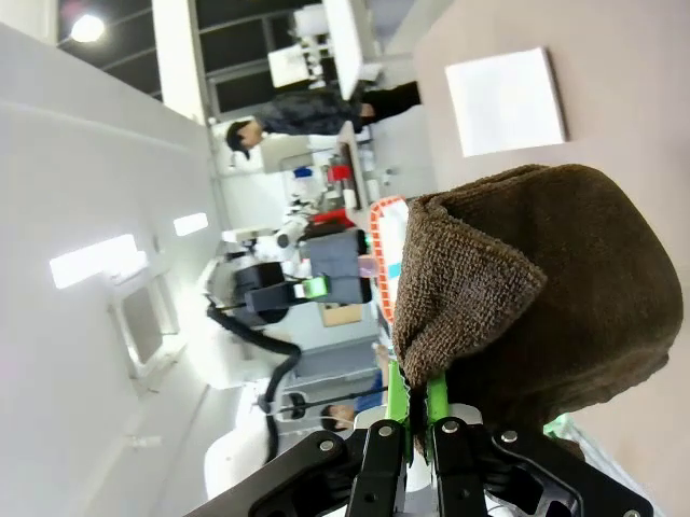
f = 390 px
measured depth of the point at (87, 185) (m) ... 2.3
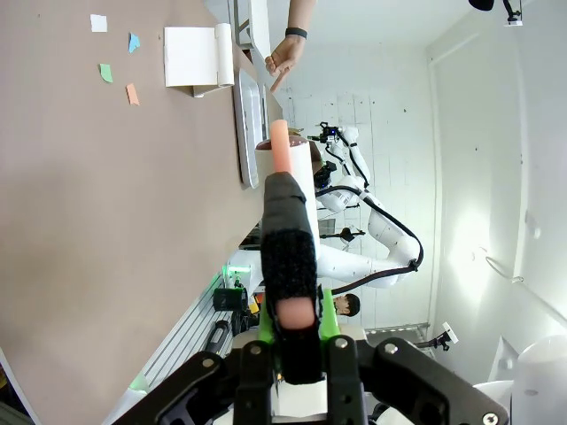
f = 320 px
measured depth of the point at (59, 129) (m) ... 0.2
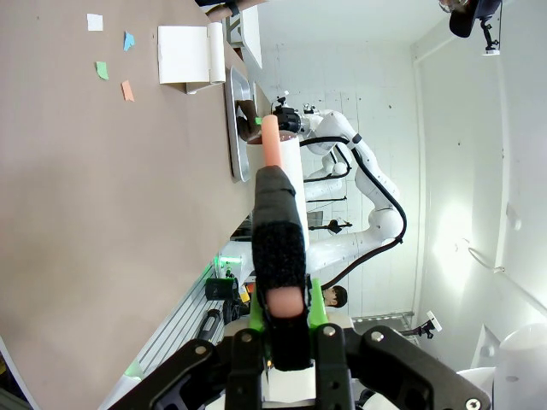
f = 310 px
measured depth of the point at (444, 316) (m) ... 3.3
